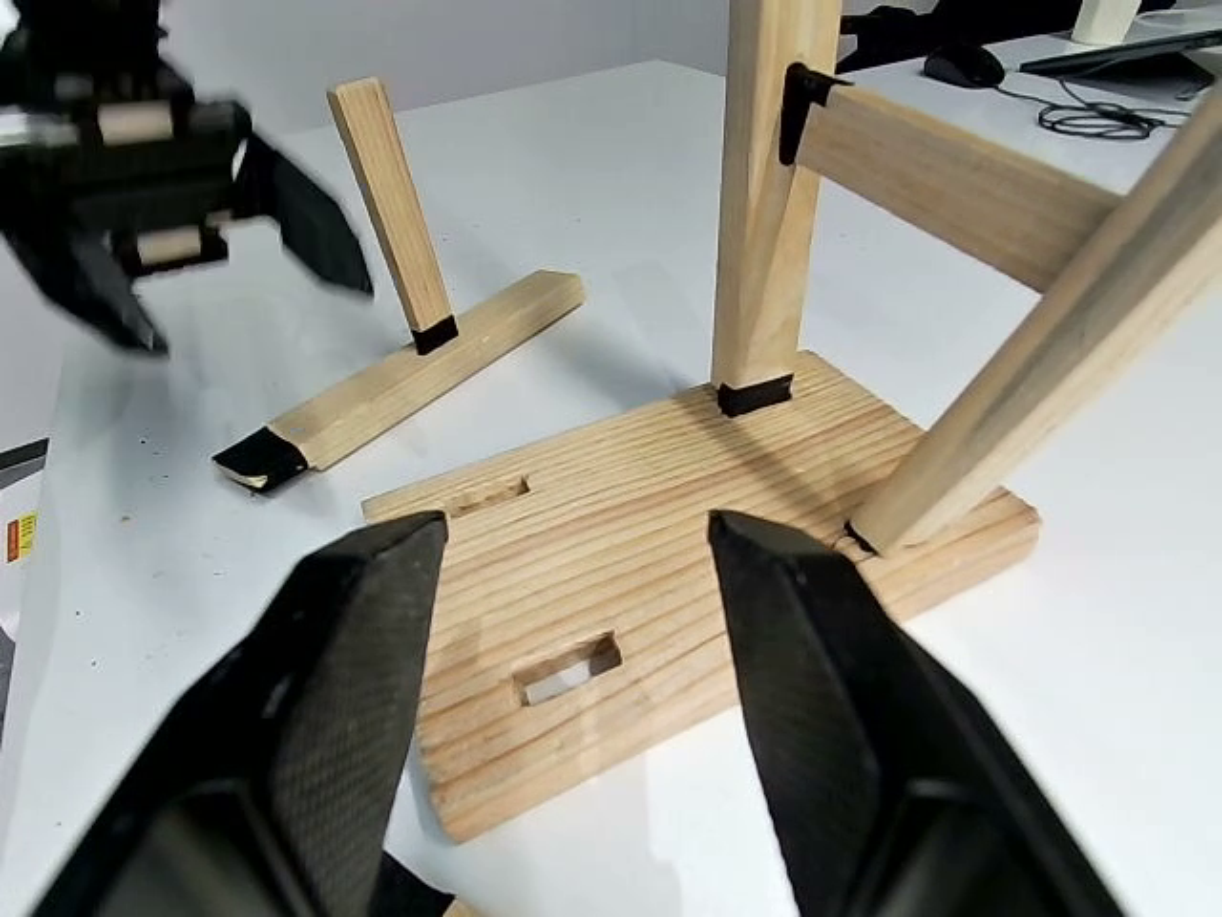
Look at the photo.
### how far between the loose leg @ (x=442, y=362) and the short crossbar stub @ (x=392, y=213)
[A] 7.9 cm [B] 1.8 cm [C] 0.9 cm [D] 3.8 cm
A

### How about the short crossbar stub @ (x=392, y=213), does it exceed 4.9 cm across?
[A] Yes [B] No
B

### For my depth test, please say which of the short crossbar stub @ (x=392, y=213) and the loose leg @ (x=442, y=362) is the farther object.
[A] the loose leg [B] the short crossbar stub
A

